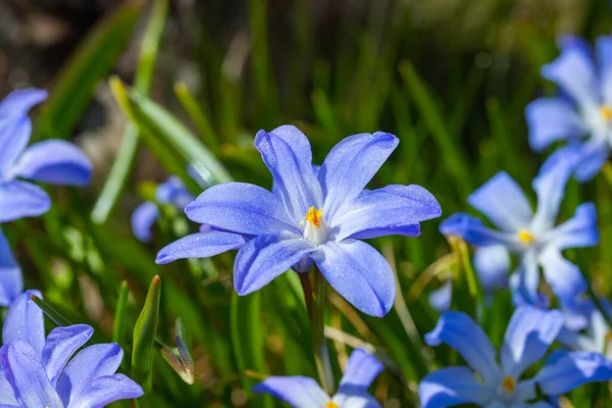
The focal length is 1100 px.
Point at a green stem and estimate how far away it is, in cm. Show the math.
Position in the image: (320, 334)
Endpoints: (315, 266), (328, 394)
Apparent span = √((328 - 315)² + (394 - 266)²) = 129 px
Real span ≈ 1.8 cm
Depth = focal length × real span / apparent span = 1100 × 1.8 / 129 = 15.3 cm
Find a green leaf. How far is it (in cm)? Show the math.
Position in the image: (438, 128)
Endpoints: (404, 61), (469, 192)
Apparent span = √((469 - 404)² + (192 - 61)²) = 146 px
Real span ≈ 3.2 cm
Depth = focal length × real span / apparent span = 1100 × 3.2 / 146 = 24.1 cm
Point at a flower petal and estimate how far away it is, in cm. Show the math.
Position in the image: (241, 209)
Endpoints: (190, 203), (303, 216)
Apparent span = √((303 - 190)² + (216 - 203)²) = 114 px
Real span ≈ 1.6 cm
Depth = focal length × real span / apparent span = 1100 × 1.6 / 114 = 15.4 cm
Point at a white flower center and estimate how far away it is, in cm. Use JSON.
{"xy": [315, 226], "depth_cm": 15.3}
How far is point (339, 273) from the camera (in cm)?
14.4
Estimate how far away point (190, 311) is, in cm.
20.5
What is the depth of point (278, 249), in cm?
14.6
